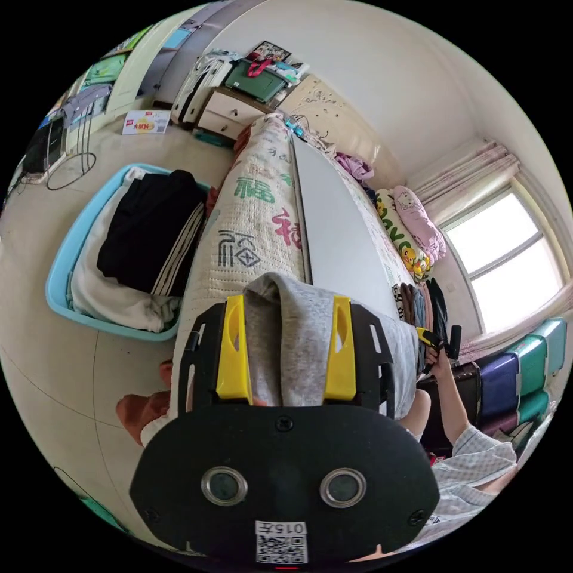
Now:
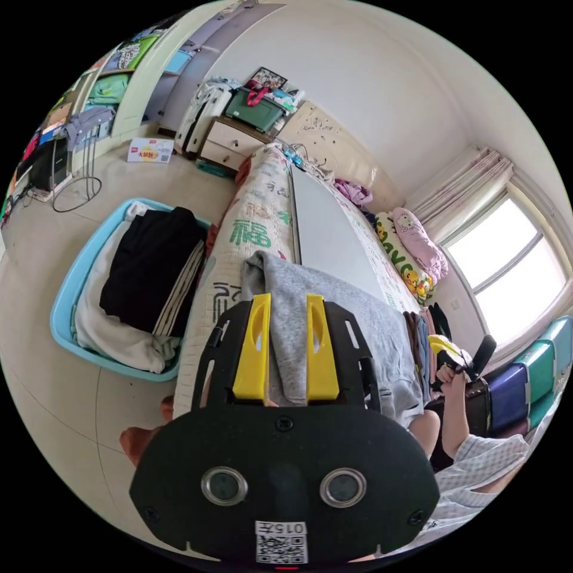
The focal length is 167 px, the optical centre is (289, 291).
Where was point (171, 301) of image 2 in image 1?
[170, 261]
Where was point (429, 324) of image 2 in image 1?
[426, 299]
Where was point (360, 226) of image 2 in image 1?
[361, 200]
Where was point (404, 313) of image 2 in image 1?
[402, 284]
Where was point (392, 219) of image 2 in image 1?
[392, 196]
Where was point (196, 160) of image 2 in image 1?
[192, 130]
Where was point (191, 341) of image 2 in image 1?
[194, 286]
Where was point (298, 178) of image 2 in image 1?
[299, 148]
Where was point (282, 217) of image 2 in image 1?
[284, 179]
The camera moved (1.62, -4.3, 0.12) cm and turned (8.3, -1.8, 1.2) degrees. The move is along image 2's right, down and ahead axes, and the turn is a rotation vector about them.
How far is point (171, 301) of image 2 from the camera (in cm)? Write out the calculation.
Same point in image 1: (170, 261)
Lens distortion: too large to triangulate
Depth by eye ~ 36.3 cm
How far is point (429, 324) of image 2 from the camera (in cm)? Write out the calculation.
Same point in image 1: (426, 299)
Lens distortion: too large to triangulate
Depth by eye ~ 55.1 cm
